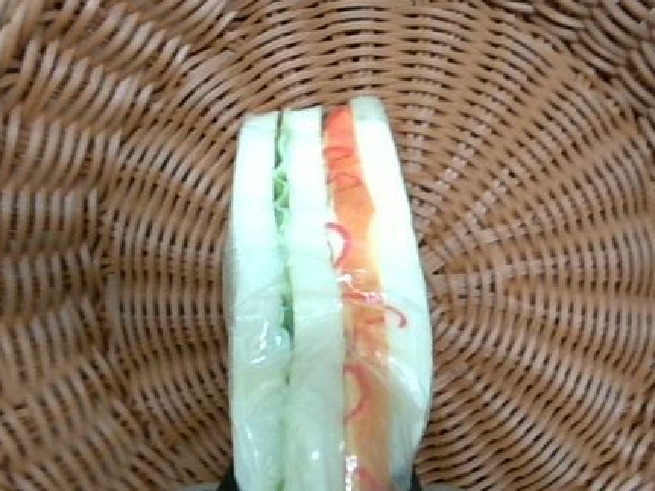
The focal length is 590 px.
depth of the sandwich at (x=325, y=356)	12.9 centimeters.
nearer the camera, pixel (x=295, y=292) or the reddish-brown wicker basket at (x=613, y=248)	Pixel (x=295, y=292).
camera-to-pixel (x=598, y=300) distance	20.8 centimeters.
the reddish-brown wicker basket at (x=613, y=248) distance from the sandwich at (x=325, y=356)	13.2 centimeters.
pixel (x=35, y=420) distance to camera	20.5 centimeters.
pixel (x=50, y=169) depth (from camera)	20.5 centimeters.
